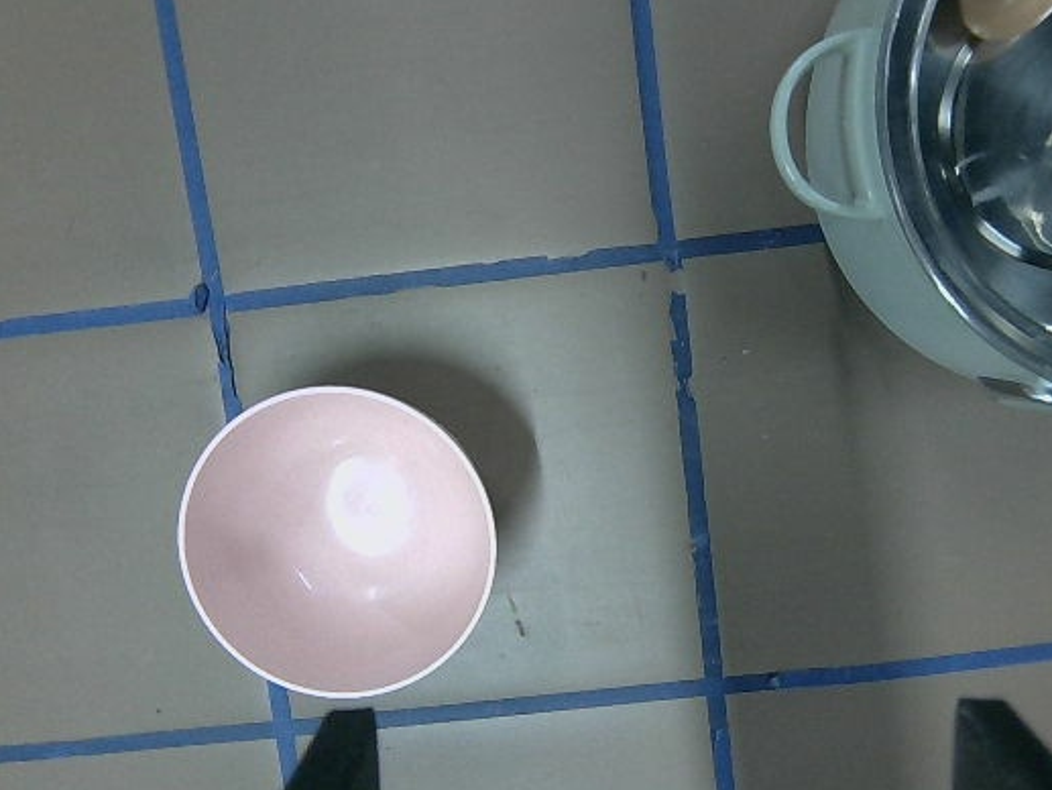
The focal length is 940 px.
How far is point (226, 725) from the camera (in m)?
0.526
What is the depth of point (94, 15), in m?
0.478
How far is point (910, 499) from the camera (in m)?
0.500
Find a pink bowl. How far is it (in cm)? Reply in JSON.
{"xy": [338, 548], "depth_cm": 50.5}
